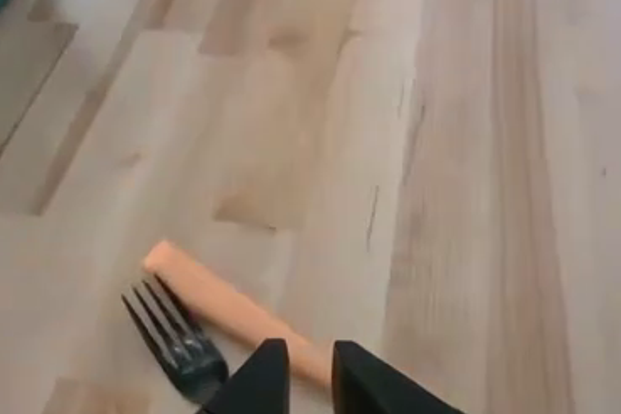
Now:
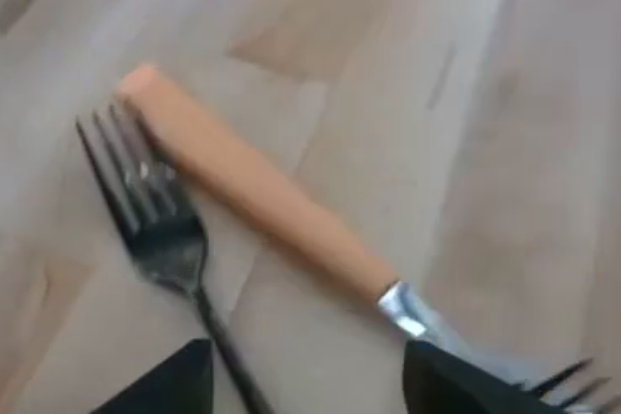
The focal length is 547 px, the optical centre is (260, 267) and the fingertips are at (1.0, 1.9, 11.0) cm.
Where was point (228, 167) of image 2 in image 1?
[236, 316]
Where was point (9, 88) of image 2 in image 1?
[55, 263]
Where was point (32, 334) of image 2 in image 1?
out of view
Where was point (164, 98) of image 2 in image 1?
[180, 267]
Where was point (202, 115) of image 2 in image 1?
[207, 274]
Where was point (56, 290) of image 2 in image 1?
out of view
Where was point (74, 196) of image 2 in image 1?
[124, 346]
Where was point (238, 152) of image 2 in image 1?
[238, 301]
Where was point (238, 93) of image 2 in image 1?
[227, 248]
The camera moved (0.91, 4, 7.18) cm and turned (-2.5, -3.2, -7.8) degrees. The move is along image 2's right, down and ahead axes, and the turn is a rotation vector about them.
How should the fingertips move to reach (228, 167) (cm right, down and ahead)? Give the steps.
In image 1: (236, 316)
Lens distortion: small
Corrected for the turn = (236, 316) rotated by (2.5, 3.2, 7.8) degrees = (262, 290)
Shift in y = 290 - 167 = 123 px
Pixels from centre = 290 - 267 = 23 px
Depth = (focal length * move down - pixels from centre * move ahead) / shift = (547 * 4 - 23 * 7.18) / 123 = (2188 - 165.14) / 123 = 2022.86 / 123 = 16.4 cm
Right of the camera = (x - centre x) * depth / focal length = (228 - 260) * 16.4 / 547 = -1.0 cm
Down from the camera = (y - centre y) * depth / focal length = (167 - 267) * 16.4 / 547 = -3.0 cm
Offset = (right, down, depth) - fingertips = (-1.0, -3.0, 16.4) - (1.0, 1.9, 11.0) = (-2.0, -4.9, 5.4) cm
If I closed now, would that point be between the fingertips? no
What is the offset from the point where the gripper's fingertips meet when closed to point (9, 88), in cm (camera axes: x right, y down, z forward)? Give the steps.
In image 1: (55, 263)
Lens distortion: small
Corrected for the turn = (55, 263) rotated by (2.5, 3.2, 7.8) degrees = (93, 214)
Shift in y = 214 - 88 = 126 px
Pixels from centre = 214 - 267 = -53 px
Depth = (focal length * move down - pixels from centre * move ahead) / shift = (547 * 4 - (-53) * 7.18) / 126 = (2188 - (-380.54)) / 126 = 2568.54 / 126 = 20.4 cm
Right of the camera: about -9.5 cm
Down from the camera: about -6.8 cm
Offset = (right, down, depth) - fingertips = (-9.5, -6.8, 20.4) - (1.0, 1.9, 11.0) = (-10.5, -8.7, 9.4) cm
If I closed now, would that point be between the fingertips? no
